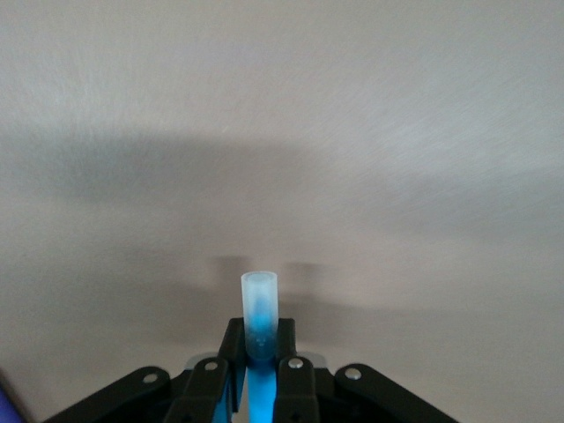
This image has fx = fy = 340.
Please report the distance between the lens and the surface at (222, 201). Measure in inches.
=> That's 6.8 inches.
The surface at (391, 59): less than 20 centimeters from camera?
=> yes
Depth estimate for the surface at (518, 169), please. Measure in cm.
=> Roughly 16.8 centimeters.
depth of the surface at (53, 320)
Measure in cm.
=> Roughly 18.7 centimeters.
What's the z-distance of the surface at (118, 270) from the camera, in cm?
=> That's 18.1 centimeters.
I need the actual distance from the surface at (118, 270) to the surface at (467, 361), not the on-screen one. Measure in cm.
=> roughly 19.6 centimeters
